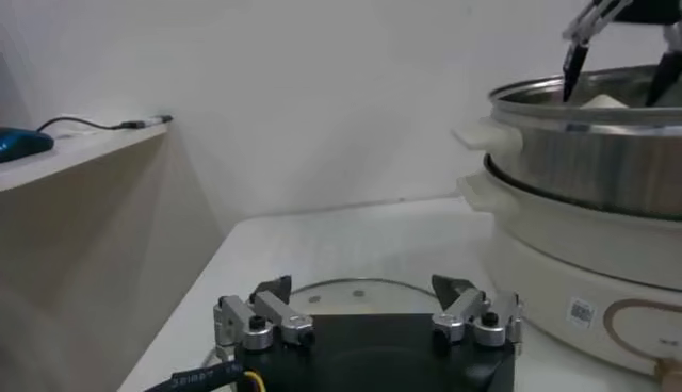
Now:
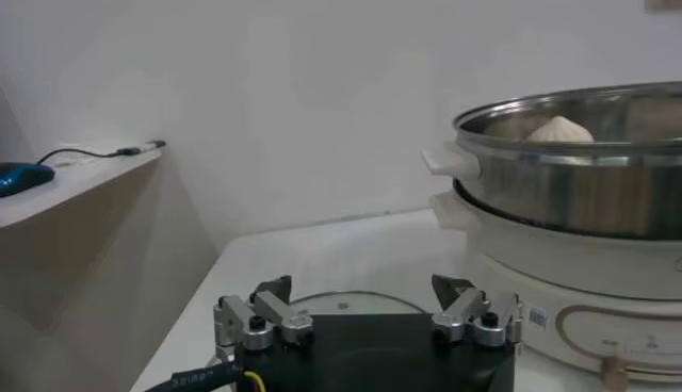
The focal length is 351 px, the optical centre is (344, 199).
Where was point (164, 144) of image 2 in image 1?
[171, 119]
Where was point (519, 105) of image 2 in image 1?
[560, 84]
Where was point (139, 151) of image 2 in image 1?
[143, 125]
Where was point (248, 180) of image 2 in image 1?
[258, 160]
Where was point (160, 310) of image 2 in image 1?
[162, 293]
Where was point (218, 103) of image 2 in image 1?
[229, 77]
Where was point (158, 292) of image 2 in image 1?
[160, 274]
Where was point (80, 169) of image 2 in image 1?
[81, 140]
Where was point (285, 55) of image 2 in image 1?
[301, 28]
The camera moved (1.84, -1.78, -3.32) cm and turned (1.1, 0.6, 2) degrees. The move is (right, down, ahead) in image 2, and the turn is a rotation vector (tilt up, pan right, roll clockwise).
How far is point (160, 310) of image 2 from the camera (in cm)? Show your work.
In image 1: (162, 293)
Lens distortion: small
Corrected for the turn = (162, 293) rotated by (-1.1, -0.6, -2) degrees = (160, 307)
Shift in y = 307 - 310 = -3 px, too small to triangulate
Depth: about 81.2 cm
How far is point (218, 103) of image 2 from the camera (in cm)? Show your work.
In image 1: (229, 77)
Lens distortion: small
Corrected for the turn = (229, 77) rotated by (-1.1, -0.6, -2) degrees = (222, 88)
Shift in y = 88 - 103 = -15 px
Pixels from centre = 88 - 199 = -111 px
Depth = (focal length * move down - pixels from centre * move ahead) / shift = (351 * (-1.78) - (-111) * (-3.32)) / (-15) = (-624.78 - 368.52) / (-15) = -993.3 / (-15) = 66.2 cm
